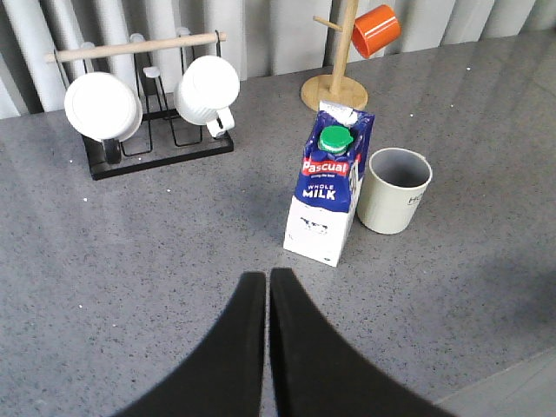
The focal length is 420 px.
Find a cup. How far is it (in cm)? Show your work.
Location: (398, 177)
Edges: (370, 228), (409, 150)
Span in the image = √((409 - 370)² + (228 - 150)²) = 87 px
Physical span ≈ 12.0 cm
Distance from the camera = focal length · physical span / span in the image = 420 · 12.0 / 87 = 57.9 cm
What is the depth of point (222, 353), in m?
0.07
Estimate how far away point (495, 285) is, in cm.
53.8
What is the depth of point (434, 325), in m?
0.50
